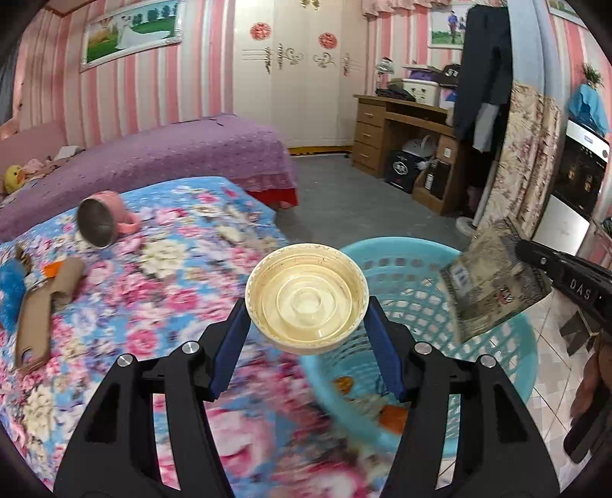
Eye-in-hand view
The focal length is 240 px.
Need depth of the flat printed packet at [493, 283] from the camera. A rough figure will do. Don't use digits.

eighteen centimetres

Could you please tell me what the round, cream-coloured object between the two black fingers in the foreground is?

It is a round plastic lid.

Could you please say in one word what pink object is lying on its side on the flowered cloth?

Mug

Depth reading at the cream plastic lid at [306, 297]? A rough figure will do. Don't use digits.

eleven centimetres

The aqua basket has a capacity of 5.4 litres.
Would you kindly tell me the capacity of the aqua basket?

The aqua basket has a capacity of 5.4 litres.

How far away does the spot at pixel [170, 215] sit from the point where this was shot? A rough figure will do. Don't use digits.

thirty-one centimetres

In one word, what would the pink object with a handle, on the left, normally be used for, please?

Drinking

